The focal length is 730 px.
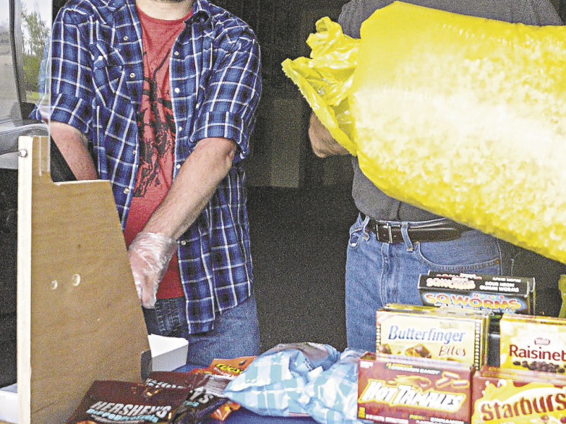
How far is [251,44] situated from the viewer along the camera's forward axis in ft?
5.67

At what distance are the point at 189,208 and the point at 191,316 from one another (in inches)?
11.2

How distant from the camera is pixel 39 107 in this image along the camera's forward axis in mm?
1076

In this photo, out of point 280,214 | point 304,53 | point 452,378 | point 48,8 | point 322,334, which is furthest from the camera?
point 304,53

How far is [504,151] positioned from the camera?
0.82 m

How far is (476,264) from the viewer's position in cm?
146

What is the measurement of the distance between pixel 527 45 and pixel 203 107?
39.5 inches

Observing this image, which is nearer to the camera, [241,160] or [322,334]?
[241,160]

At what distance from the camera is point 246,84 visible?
169cm

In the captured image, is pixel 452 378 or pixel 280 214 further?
pixel 280 214

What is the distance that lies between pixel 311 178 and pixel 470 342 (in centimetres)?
1231

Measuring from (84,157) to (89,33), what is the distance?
28cm

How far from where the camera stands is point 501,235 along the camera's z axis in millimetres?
892

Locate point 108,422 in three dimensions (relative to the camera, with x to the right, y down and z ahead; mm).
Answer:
(-209, 255, 933)

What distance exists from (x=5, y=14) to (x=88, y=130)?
641 mm

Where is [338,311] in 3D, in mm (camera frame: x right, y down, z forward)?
(353, 613, 4594)

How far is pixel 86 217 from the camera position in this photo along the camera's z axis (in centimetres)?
103

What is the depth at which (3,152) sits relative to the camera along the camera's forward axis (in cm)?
105

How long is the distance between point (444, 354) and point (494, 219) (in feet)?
0.56

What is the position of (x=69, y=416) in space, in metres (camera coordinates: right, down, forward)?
(-0.28, 0.27, 1.02)

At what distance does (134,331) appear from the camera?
1.14 metres

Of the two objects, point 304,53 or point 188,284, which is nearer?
point 188,284

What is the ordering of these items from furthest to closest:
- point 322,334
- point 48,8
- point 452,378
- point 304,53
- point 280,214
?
point 304,53 → point 280,214 → point 322,334 → point 48,8 → point 452,378
